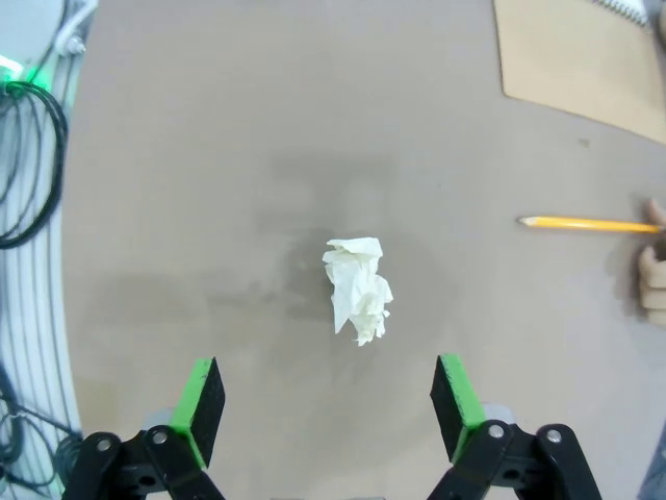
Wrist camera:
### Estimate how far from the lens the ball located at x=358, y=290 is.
21.0 centimeters

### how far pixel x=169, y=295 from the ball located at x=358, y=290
13.0 centimeters

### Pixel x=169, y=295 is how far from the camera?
24.1 centimeters

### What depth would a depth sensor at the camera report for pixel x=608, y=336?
26.4 centimeters

